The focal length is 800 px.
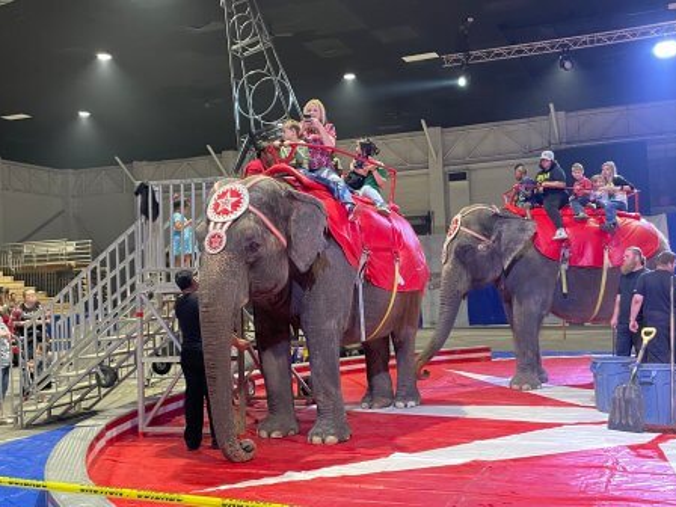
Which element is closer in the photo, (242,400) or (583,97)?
(242,400)

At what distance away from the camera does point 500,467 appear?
5.14m

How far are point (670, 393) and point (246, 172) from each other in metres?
3.85

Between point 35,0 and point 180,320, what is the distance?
10.4 meters

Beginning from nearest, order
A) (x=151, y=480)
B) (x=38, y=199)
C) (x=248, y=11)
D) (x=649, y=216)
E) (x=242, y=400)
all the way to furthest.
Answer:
(x=151, y=480)
(x=242, y=400)
(x=248, y=11)
(x=649, y=216)
(x=38, y=199)

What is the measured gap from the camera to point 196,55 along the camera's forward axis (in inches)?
726

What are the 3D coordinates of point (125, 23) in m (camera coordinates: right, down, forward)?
(-4.21, -4.58, 15.95)

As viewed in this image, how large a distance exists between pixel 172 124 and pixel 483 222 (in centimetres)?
1831

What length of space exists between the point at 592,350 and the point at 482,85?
421 inches

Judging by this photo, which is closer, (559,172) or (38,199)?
(559,172)

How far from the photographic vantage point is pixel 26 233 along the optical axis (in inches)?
1266

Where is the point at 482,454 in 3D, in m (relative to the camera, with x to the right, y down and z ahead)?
(1.01, 1.41, 5.54)

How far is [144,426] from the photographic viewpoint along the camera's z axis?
7.10m

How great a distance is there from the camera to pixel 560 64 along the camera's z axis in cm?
1807

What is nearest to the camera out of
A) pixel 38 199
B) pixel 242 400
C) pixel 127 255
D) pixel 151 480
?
pixel 151 480

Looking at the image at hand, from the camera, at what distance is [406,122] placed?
26.2m

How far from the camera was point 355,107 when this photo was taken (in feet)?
78.7

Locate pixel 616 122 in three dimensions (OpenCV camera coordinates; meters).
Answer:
(8.41, -3.94, 23.86)

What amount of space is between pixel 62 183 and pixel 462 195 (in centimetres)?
1721

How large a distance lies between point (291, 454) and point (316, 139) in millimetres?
2724

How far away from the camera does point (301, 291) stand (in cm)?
619

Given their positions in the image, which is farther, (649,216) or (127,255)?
(649,216)

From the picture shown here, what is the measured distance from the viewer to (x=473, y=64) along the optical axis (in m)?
19.4
